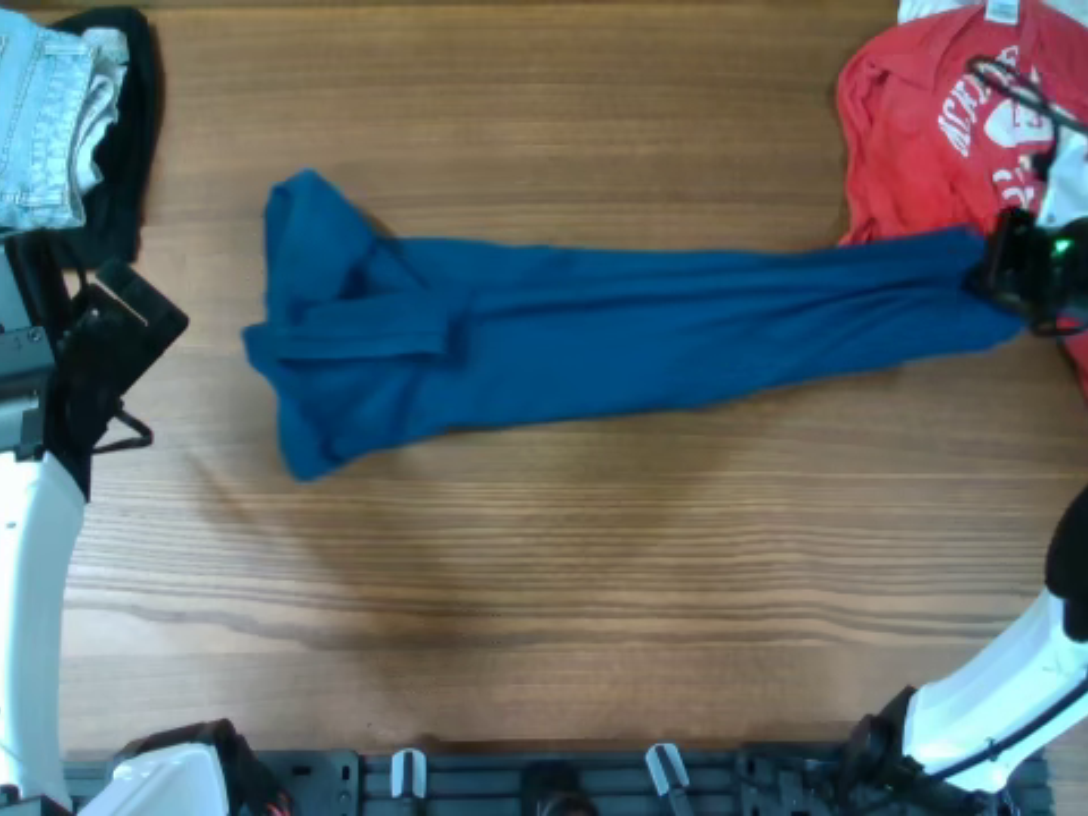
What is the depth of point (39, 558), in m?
0.49
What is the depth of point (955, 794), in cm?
67.2
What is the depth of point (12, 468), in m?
0.50
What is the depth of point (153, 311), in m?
0.72
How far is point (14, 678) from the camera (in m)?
0.44
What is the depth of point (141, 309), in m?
0.72
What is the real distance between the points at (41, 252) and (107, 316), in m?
0.11
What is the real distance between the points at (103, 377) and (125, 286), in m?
0.10
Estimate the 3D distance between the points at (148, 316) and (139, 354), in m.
0.03
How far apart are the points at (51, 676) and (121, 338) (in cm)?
28.8
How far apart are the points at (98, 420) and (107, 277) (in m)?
0.17
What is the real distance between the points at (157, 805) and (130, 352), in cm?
29.6
